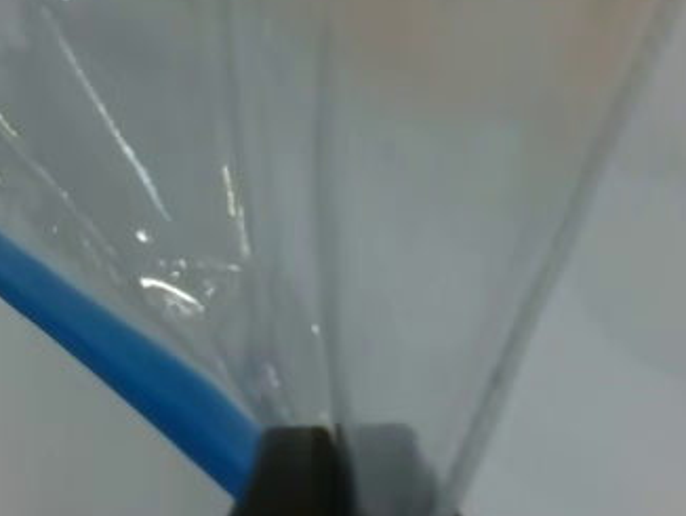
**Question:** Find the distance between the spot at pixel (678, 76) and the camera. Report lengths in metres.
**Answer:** 0.179 metres

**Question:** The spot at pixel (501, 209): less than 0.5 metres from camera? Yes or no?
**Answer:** yes

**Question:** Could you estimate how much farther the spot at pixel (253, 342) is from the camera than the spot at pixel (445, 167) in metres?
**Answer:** 0.055 metres

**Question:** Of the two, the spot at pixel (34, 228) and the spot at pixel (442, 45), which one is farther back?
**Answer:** the spot at pixel (34, 228)

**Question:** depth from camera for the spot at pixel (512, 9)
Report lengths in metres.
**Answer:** 0.201 metres

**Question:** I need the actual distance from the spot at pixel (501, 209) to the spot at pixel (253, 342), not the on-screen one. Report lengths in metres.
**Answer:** 0.083 metres

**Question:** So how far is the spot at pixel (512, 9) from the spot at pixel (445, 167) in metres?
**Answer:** 0.032 metres

